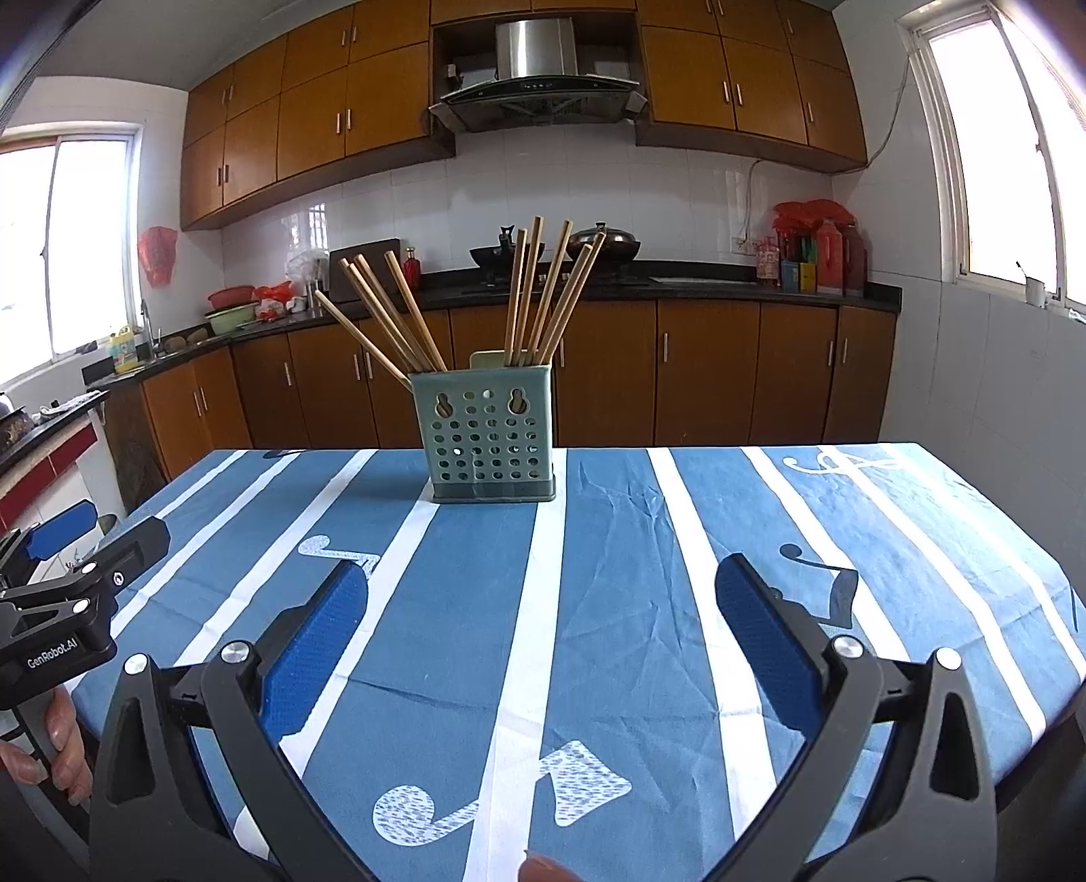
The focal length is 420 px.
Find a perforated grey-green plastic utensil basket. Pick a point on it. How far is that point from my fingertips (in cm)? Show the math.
Where the fingertips would meet: pixel (546, 556), depth ≈ 12.9 cm
Perforated grey-green plastic utensil basket: pixel (484, 418), depth ≈ 38.7 cm
Ahead = object depth − fingertip depth = 38.7 − 12.9 = 25.8 cm
Right of the fingertips ≈ -5.5 cm
Down from the fingertips ≈ -5.7 cm
Distance = √(ahead² + right² + down²) = √(25.8² + (-5.5)² + (-5.7)²) = 27.0 cm
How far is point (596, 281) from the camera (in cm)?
151.8
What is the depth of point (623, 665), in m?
0.235
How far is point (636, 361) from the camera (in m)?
1.486
